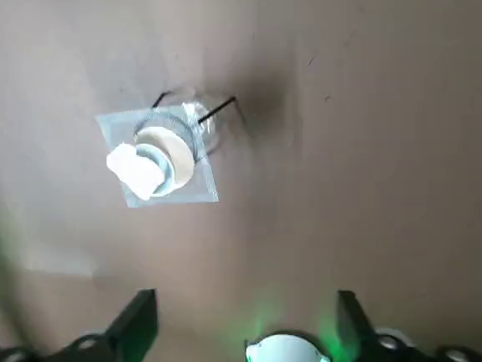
[request] Is the round white crucible located at column 170, row 151 still farther away than 17 cm along the line the tool tip is pointing? Return a boolean.
[reply] true
[request] Gripper needs to face the small square silvery plate located at column 195, row 190. What's the shift across and up/down (centimetres)?
[reply] 8.4 left and 1.4 up
[request] The modeling clay sample located at column 133, row 168 on the left side of the tool? Return a boolean.
[reply] true
[request] At what distance from the camera does the modeling clay sample located at column 133, row 168 appear (centimetres)? Just the number.
[reply] 39.4
